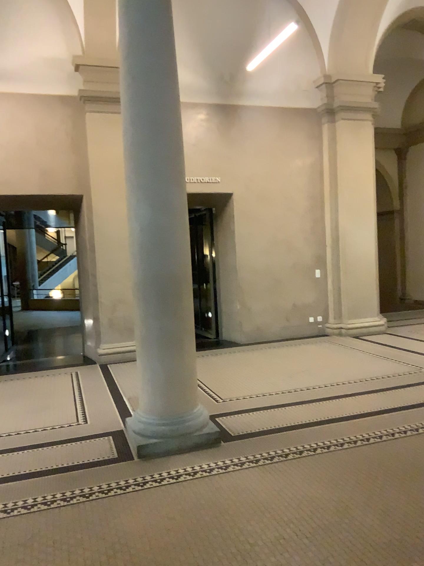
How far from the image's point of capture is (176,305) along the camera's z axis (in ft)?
13.1

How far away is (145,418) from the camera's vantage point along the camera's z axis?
398cm

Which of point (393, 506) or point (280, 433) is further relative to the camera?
point (280, 433)

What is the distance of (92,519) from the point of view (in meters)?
2.87

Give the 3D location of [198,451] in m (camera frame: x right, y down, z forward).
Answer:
(-0.10, 1.39, 3.76)

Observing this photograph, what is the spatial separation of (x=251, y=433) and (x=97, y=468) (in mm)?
1322

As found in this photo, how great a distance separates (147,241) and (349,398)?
252 cm

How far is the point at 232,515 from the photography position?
9.27 feet

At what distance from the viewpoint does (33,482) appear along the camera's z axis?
3.37 m

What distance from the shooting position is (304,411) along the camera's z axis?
4.45 m

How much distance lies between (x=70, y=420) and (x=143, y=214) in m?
2.24

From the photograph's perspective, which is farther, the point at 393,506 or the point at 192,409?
the point at 192,409

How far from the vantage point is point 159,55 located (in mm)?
3877

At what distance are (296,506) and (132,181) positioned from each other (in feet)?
8.59

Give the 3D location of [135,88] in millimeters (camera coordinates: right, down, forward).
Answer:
(-612, -1508, 3771)

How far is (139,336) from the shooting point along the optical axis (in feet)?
13.0

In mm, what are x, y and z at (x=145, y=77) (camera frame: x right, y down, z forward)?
(-531, -1620, 3826)

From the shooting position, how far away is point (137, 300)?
391cm

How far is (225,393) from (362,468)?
6.00 feet

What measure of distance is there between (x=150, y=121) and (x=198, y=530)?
9.85ft

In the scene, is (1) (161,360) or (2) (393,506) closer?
(2) (393,506)
